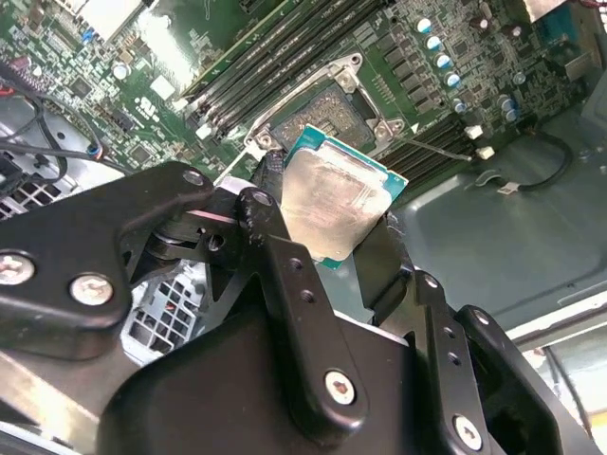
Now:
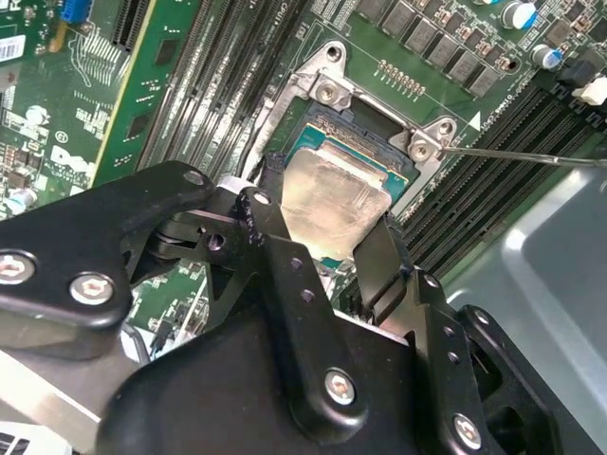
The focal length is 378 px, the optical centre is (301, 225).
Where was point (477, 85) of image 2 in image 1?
[421, 107]
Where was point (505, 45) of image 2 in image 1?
[441, 92]
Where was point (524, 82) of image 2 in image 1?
[444, 115]
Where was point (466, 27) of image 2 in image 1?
[425, 74]
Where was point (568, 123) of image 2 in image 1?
[459, 146]
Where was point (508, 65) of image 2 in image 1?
[439, 103]
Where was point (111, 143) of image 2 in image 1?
[222, 60]
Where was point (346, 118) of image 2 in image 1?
[348, 98]
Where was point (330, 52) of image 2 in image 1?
[354, 58]
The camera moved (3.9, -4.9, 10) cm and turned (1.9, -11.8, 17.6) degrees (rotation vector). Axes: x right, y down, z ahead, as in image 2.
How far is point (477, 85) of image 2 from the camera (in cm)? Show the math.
In image 1: (421, 107)
Lens distortion: small
Corrected for the turn = (421, 107) rotated by (-1.9, 11.8, -17.6) degrees = (466, 66)
Parallax in y = 66 - 85 = -19 px
Pixels from centre = 66 - 225 = -159 px
Depth = (focal length * move down - pixels from centre * move ahead) / parallax = (378 * (-4.9) - (-159) * 10) / (-19) = (-1852.2 - (-1590)) / (-19) = -262.2 / (-19) = 13.8 cm
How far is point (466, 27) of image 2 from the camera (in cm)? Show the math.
In image 1: (425, 74)
Lens distortion: small
Corrected for the turn = (425, 74) rotated by (-1.9, 11.8, -17.6) degrees = (459, 32)
Parallax in x = 459 - 466 = -7 px, too small to triangulate
Estimated depth ~ 13.5 cm
